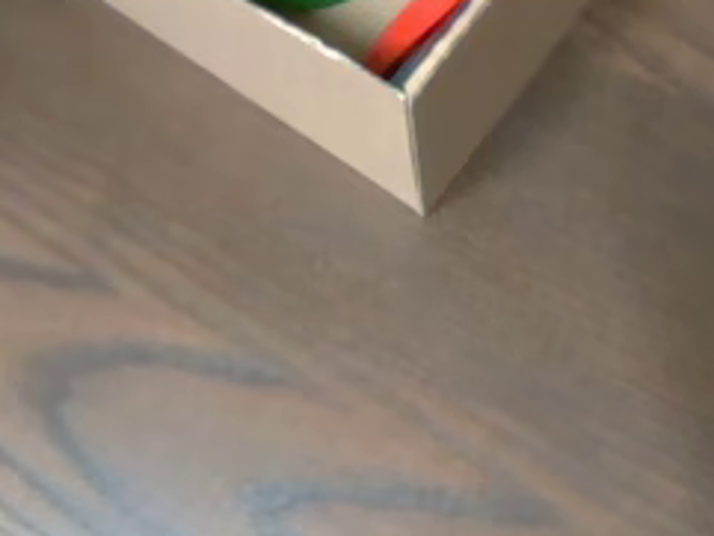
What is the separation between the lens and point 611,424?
0.354 metres

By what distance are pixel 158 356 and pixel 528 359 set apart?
143 mm

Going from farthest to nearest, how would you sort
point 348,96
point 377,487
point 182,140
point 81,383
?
point 182,140 → point 81,383 → point 377,487 → point 348,96

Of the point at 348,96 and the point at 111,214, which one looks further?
the point at 111,214

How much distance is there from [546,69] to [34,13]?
0.718 ft

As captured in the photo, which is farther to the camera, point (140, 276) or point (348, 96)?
point (140, 276)

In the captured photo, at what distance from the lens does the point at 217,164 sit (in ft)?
1.331

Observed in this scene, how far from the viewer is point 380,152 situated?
352 millimetres

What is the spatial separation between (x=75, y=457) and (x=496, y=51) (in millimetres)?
216

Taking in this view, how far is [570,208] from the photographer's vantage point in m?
0.383

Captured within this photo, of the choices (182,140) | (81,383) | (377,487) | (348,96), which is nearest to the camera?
(348,96)

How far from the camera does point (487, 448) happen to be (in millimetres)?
357

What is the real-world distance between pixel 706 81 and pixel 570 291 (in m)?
0.110

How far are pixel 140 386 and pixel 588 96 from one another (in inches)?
8.43

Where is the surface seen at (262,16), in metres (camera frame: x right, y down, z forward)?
(-0.028, -0.078, 0.315)

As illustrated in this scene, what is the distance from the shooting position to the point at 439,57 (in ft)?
0.980

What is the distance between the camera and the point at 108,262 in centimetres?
39.7

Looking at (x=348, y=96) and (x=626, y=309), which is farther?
(x=626, y=309)

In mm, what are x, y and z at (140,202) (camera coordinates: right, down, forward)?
(-85, -25, 404)

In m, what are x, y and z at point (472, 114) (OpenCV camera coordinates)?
(0.044, -0.057, 0.360)

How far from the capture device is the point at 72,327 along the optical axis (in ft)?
1.281

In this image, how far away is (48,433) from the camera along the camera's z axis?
14.89 inches
